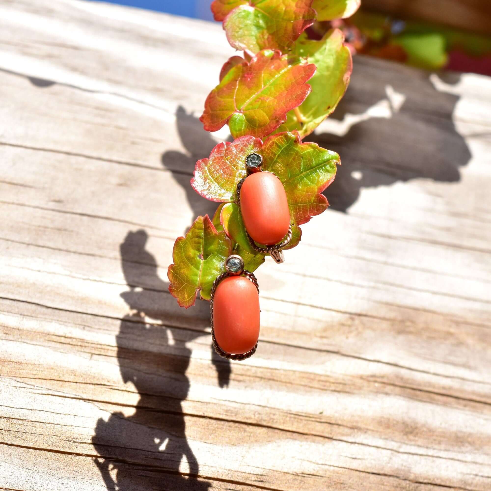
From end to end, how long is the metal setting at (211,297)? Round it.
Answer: 2 cm.
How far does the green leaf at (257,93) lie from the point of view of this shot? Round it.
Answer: 14 cm.
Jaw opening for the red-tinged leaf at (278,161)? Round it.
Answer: 3 cm.
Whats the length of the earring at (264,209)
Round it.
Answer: 2 cm.
